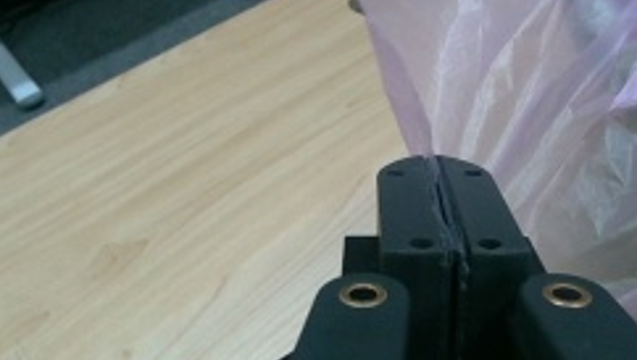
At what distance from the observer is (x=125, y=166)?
41.7 cm

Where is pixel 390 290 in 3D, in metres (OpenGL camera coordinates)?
(0.010, -0.015, -0.074)

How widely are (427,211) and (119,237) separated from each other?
313mm

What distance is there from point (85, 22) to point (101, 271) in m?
1.802

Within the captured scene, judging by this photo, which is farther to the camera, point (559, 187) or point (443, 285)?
point (559, 187)

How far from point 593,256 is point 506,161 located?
3.6cm

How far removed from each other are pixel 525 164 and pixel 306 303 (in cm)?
18.6

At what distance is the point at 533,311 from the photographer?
6.9cm

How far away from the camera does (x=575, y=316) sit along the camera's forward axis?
0.067m

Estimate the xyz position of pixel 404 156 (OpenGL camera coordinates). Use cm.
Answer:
(5.9, 1.6, -38.5)

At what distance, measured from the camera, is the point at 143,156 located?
1.390 ft

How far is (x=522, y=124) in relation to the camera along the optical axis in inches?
6.13

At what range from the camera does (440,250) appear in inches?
3.23

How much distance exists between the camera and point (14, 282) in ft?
1.172

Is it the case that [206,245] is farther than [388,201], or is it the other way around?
[206,245]

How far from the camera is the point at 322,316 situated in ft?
0.229

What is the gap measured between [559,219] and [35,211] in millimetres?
353

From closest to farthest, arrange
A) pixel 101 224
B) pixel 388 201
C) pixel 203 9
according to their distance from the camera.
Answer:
pixel 388 201 < pixel 101 224 < pixel 203 9

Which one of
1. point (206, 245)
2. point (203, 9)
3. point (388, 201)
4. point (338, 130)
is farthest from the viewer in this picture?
point (203, 9)

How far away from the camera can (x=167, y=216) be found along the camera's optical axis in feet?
1.236

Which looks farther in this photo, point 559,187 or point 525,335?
point 559,187

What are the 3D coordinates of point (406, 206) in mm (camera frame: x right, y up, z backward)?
(15, -4, -96)

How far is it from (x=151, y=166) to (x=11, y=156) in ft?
0.371
